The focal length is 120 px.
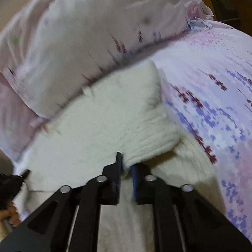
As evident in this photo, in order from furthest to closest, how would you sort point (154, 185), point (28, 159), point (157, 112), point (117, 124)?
point (28, 159) > point (117, 124) > point (157, 112) > point (154, 185)

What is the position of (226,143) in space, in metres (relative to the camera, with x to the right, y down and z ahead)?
(0.098, 0.016, 0.084)

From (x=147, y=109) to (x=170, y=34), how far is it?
0.730 feet

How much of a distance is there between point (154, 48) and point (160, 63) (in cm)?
7.6

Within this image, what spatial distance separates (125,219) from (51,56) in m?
0.291

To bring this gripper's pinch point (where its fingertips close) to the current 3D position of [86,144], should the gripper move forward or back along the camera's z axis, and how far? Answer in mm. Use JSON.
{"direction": "forward", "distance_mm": 41}

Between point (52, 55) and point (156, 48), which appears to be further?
point (156, 48)

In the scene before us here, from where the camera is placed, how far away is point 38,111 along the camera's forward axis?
0.283m

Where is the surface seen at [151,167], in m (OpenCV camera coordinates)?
(0.025, 0.040, 0.108)

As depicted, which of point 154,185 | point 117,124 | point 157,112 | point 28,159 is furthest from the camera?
point 28,159

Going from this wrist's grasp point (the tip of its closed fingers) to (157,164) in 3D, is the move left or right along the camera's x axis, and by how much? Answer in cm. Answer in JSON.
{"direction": "right", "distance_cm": 3.0}

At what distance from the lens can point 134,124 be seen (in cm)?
13.7

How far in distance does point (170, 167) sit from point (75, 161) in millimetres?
135

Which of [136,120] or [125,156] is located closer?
[125,156]

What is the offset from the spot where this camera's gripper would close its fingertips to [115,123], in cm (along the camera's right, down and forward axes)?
(-1.5, -4.1, 3.3)

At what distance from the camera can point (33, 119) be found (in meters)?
0.334

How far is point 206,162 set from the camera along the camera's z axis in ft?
0.285

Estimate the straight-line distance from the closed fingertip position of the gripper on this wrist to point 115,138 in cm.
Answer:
3.2

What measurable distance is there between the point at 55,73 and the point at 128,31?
173mm

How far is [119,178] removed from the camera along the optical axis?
82 millimetres

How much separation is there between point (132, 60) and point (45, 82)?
210 mm

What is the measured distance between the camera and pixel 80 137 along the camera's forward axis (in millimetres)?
185

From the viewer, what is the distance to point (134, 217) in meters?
0.088

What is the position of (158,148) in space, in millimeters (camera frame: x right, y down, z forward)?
(29, 21, 105)

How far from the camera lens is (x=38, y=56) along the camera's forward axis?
0.564 ft

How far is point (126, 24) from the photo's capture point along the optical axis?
0.164m

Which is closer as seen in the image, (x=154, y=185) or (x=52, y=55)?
(x=154, y=185)
